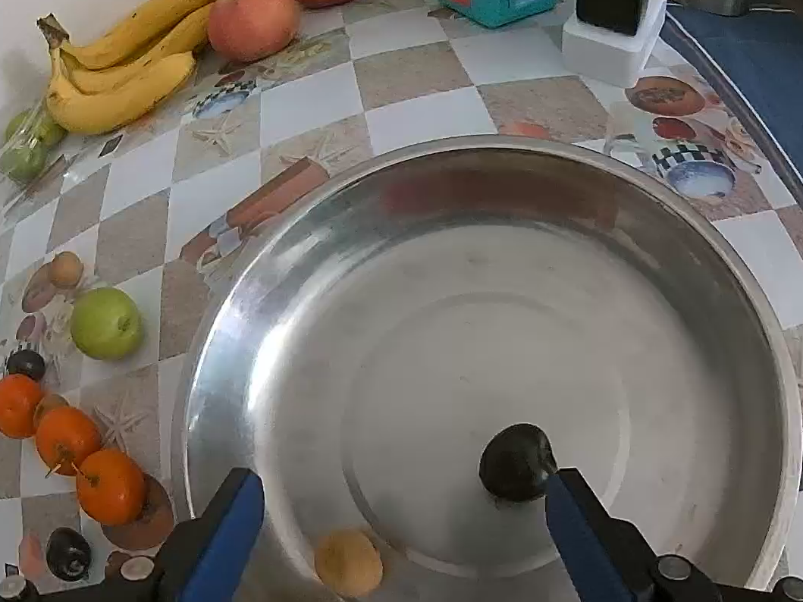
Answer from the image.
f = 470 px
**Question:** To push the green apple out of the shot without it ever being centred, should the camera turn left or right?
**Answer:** right

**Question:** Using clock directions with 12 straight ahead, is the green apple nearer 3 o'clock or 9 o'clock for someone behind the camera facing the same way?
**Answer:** 9 o'clock

